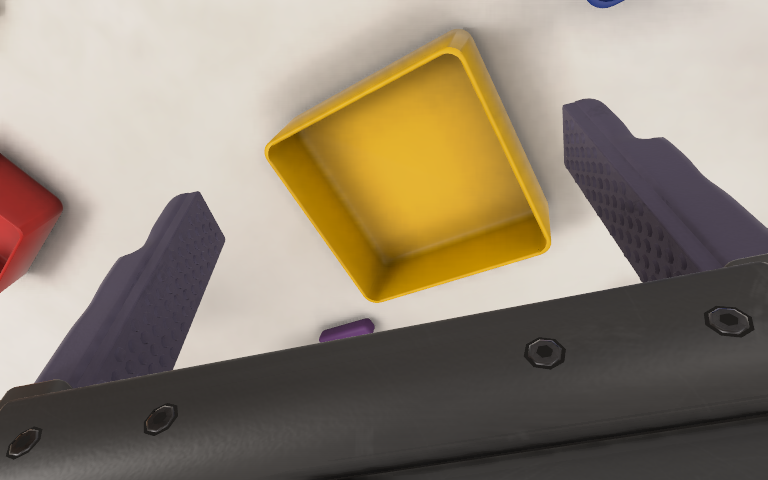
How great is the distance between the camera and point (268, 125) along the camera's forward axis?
0.357m

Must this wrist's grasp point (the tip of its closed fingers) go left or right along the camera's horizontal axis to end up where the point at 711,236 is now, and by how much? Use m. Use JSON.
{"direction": "right", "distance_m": 0.057}

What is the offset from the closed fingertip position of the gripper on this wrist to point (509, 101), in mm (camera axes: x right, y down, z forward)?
(80, -68, 157)

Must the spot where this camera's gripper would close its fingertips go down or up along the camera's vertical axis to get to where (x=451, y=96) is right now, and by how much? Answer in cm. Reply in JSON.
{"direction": "up", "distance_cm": 7.2}

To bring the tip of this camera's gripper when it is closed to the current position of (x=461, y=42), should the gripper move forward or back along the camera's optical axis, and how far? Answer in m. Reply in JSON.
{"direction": "forward", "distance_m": 0.113}

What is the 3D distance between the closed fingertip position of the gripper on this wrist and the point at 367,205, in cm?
22.2

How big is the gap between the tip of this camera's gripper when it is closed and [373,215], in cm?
22.6

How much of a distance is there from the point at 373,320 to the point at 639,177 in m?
0.359

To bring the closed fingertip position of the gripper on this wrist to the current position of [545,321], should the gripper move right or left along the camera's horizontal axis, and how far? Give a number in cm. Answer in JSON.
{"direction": "right", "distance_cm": 2.2}

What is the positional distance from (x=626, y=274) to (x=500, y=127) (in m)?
0.166

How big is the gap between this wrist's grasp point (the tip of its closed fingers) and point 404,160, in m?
0.198

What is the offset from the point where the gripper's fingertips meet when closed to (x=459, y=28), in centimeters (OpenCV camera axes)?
(4.6, -10.6, 14.0)

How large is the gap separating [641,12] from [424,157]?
14.9 centimetres

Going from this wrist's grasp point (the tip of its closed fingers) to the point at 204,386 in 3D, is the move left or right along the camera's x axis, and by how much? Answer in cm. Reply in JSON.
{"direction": "left", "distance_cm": 2.4}

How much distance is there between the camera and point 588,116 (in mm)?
128

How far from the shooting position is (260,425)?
6.1cm

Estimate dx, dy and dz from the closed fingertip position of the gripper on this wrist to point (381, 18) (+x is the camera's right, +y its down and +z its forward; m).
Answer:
(0.000, -0.115, 0.147)

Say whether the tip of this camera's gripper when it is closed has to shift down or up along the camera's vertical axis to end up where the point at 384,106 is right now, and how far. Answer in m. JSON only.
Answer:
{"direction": "up", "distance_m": 0.069}

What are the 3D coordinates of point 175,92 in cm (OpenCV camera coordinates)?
(-15.3, -10.8, 36.0)

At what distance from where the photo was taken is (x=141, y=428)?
6.5 centimetres
